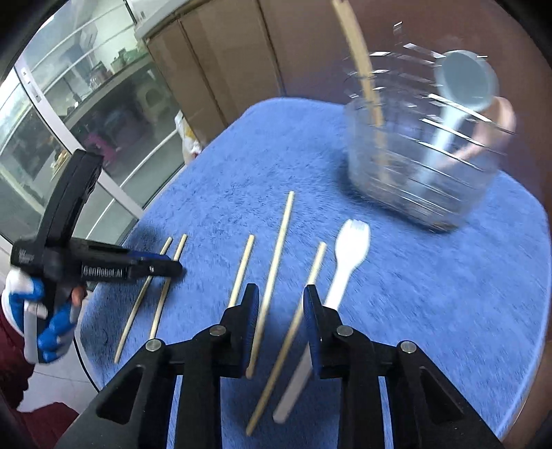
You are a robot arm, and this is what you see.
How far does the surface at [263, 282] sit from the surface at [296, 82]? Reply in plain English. ~35.8 cm
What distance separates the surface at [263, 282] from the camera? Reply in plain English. Approximately 19.6 cm.
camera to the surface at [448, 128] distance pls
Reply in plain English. The camera is 11.2 cm from the surface at [448, 128].
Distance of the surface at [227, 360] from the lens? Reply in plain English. 6.4 cm or so.
